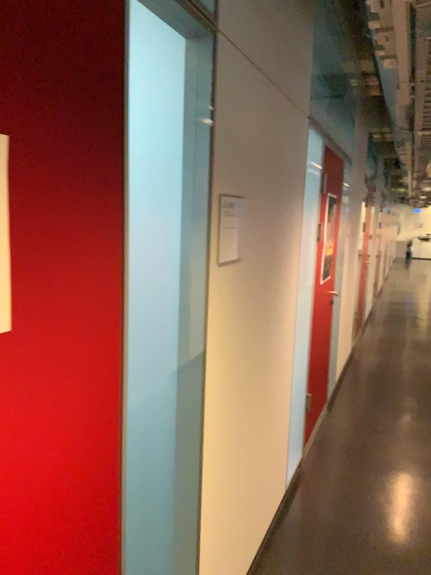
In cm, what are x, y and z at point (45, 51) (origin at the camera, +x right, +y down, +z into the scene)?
(-26, -35, 74)

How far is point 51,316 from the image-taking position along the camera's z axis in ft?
2.63

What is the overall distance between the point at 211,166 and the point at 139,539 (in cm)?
108

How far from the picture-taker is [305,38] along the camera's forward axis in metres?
2.23

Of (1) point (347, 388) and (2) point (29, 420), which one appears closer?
(2) point (29, 420)

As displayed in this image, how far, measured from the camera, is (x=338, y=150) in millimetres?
4133

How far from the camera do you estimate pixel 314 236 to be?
2947 mm

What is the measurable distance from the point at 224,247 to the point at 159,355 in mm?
401

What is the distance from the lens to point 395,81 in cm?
233

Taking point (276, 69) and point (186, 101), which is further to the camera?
point (276, 69)

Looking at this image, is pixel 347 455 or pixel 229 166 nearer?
pixel 229 166

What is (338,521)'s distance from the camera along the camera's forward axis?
2646 millimetres

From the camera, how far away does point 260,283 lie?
76.4 inches

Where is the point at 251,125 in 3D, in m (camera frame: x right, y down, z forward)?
(0.13, -0.54, 1.67)

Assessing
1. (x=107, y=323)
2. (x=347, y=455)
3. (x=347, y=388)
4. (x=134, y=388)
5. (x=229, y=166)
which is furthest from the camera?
(x=347, y=388)

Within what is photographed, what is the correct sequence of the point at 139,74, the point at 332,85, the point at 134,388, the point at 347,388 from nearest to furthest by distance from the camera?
the point at 139,74 → the point at 134,388 → the point at 332,85 → the point at 347,388

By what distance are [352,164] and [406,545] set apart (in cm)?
324

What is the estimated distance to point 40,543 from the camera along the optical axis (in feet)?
2.73

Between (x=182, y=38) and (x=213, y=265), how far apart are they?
2.09ft

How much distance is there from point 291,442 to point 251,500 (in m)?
0.80

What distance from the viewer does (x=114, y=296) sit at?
0.97m

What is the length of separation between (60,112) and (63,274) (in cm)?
26

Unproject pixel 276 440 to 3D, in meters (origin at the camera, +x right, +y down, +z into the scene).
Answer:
(0.30, 0.78, 2.38)
